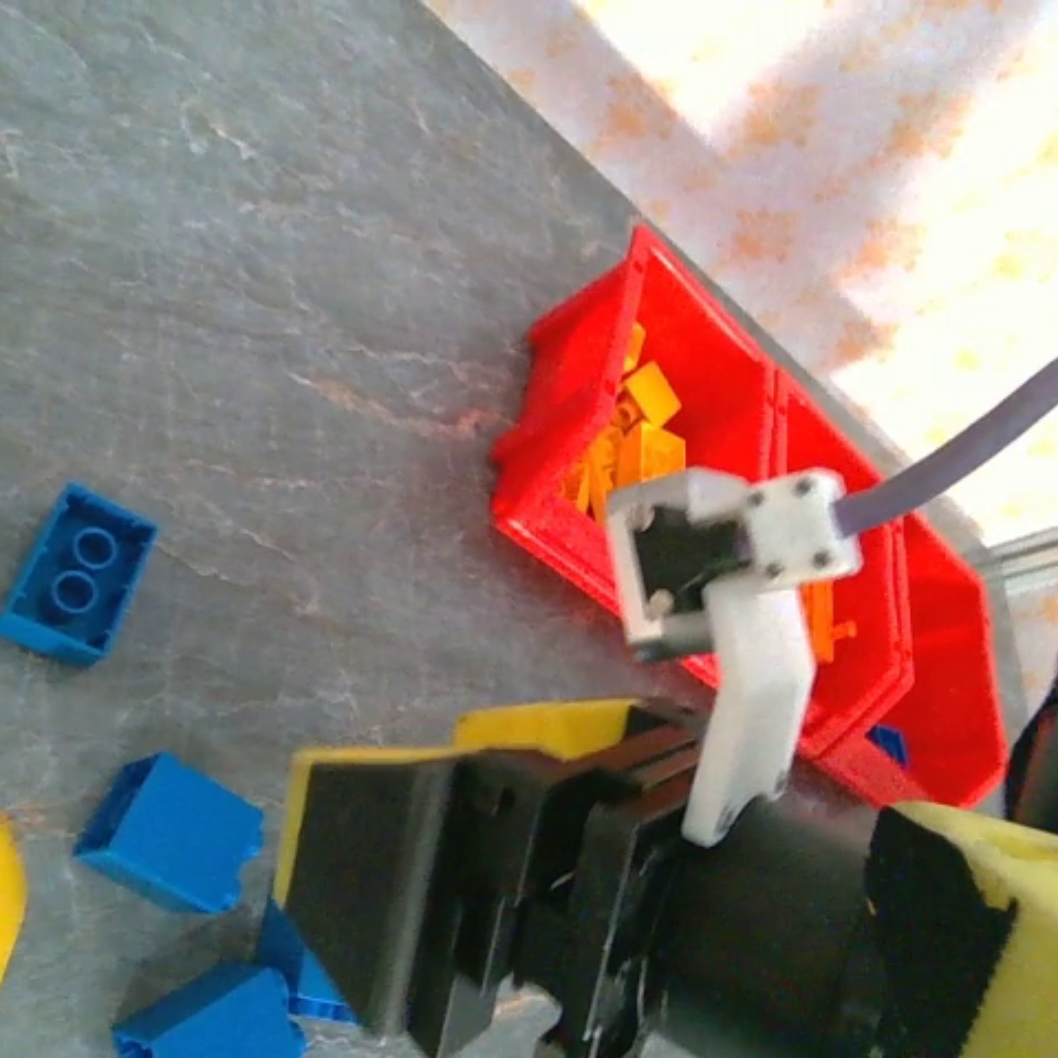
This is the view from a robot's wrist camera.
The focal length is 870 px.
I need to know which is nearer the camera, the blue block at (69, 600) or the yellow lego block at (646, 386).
Closer: the blue block

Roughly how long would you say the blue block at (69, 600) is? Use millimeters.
Around 52 millimeters long.

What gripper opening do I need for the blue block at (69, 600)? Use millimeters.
Looks like 34 millimeters.

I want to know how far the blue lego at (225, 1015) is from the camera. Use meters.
Somewhere near 0.24 meters.

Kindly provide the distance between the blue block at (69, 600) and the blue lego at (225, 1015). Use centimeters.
approx 13 centimeters

